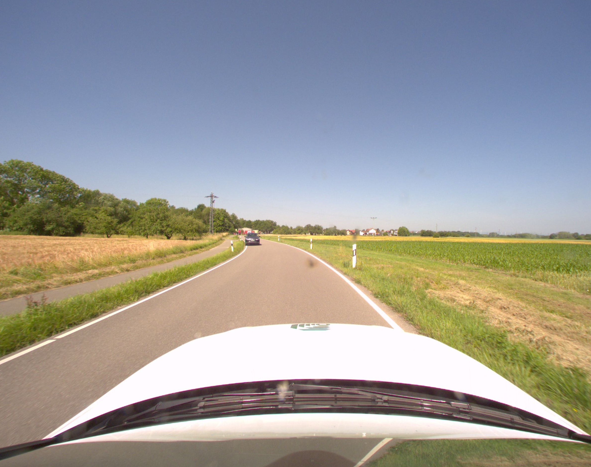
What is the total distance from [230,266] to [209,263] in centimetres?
165

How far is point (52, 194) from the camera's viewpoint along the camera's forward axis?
6311 centimetres

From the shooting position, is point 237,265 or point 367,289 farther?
point 237,265

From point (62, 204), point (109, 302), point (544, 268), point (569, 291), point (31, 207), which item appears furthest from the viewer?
point (62, 204)

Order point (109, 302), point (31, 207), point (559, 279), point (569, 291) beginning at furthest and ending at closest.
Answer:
point (31, 207) → point (559, 279) → point (569, 291) → point (109, 302)

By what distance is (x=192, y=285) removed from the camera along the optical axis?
25.6 ft

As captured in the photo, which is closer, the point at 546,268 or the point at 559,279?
the point at 559,279

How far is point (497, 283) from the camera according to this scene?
32.4ft

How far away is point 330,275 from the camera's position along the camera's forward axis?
8.45m

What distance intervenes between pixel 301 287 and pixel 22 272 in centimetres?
993

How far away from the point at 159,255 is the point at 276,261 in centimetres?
892

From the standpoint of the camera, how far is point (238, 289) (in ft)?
22.4

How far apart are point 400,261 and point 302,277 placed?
12.8 metres

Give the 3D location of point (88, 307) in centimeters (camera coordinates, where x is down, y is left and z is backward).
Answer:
(152, 431, -530)

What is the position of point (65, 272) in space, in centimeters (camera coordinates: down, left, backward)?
(152, 923, -1023)

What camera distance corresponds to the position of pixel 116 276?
1082cm

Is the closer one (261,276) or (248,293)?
(248,293)

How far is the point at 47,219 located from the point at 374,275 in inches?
2674

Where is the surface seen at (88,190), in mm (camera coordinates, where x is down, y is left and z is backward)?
(-12346, 59094, -72493)

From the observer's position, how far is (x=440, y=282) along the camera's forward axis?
28.8 feet

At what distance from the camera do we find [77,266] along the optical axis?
11007mm

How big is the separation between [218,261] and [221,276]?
575cm

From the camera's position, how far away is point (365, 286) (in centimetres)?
657
